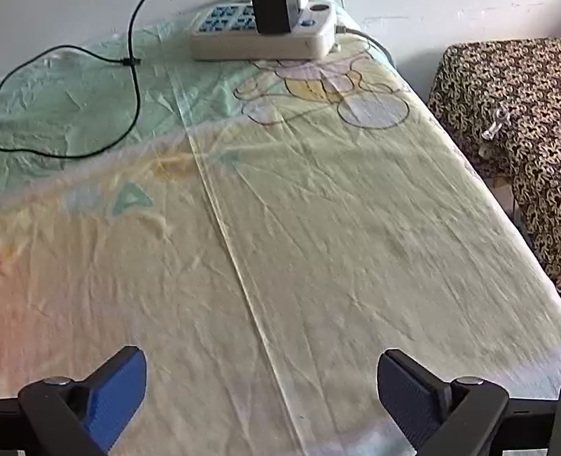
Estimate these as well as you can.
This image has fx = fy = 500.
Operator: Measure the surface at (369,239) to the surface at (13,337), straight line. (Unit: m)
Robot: 0.261 metres
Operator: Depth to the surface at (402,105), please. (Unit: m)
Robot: 0.441 metres
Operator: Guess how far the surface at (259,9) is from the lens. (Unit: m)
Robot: 0.478 metres
